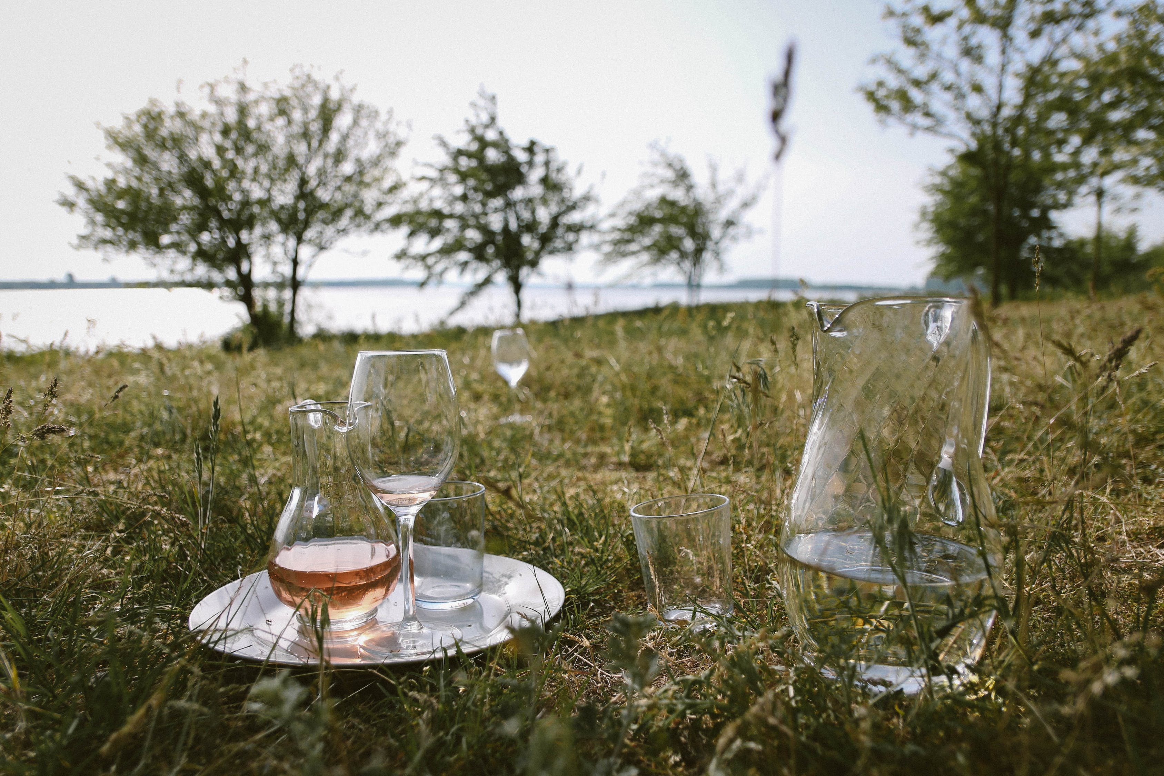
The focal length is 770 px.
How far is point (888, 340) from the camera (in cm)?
49.2
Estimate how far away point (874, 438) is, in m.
0.491
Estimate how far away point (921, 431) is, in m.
0.481
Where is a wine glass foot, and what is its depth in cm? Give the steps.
Position in the image: (410, 642)
Endpoints: (360, 646), (460, 639)
Apparent span = sqrt((460 - 360)^2 + (646 - 639)^2) = 100 px
True span ≈ 7.0 cm
Distance from the camera = focal length * true span / apparent span = 770 * 7.0 / 100 = 53.9 cm
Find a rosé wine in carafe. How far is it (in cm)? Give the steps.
Position in the image: (329, 529)
Endpoints: (316, 401), (341, 639)
Apparent span = sqrt((341 - 316)^2 + (639 - 401)^2) = 239 px
True span ≈ 17.5 cm
Distance from the camera = focal length * true span / apparent span = 770 * 17.5 / 239 = 56.4 cm
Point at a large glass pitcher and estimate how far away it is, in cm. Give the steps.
Position in the image: (895, 497)
Endpoints: (888, 685), (899, 301)
Apparent span = sqrt((899 - 888)^2 + (685 - 301)^2) = 384 px
True span ≈ 24.0 cm
Distance from the camera = focal length * true span / apparent span = 770 * 24.0 / 384 = 48.1 cm
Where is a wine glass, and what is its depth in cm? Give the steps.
Position in the image: (404, 464)
Endpoints: (402, 350), (411, 655)
Apparent span = sqrt((411 - 402)^2 + (655 - 350)^2) = 305 px
True span ≈ 21.9 cm
Distance from the camera = focal length * true span / apparent span = 770 * 21.9 / 305 = 55.3 cm
